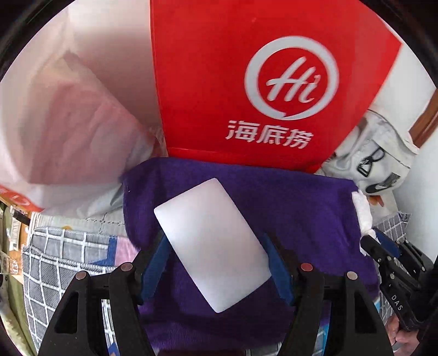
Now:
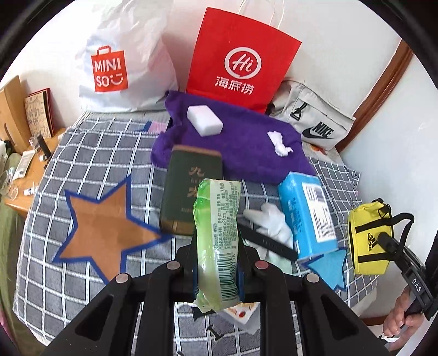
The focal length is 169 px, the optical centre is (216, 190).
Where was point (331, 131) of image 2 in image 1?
[398, 178]
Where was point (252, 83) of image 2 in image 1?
[311, 128]
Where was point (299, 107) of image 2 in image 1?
[370, 154]
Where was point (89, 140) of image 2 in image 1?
[47, 275]
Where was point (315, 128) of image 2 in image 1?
[383, 182]
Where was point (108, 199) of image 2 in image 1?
out of view
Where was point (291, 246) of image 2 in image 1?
out of view
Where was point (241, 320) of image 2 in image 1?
out of view
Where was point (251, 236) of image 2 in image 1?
out of view
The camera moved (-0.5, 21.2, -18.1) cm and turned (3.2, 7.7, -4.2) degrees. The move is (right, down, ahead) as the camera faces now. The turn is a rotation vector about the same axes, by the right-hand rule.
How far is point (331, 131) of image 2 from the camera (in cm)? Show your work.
Match in image 1: (398, 178)
Lens distortion: too large to triangulate
Depth by eye ≈ 44.0 cm
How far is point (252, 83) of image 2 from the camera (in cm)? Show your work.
Match in image 1: (311, 128)
Lens distortion: too large to triangulate
Depth by eye ≈ 34.9 cm
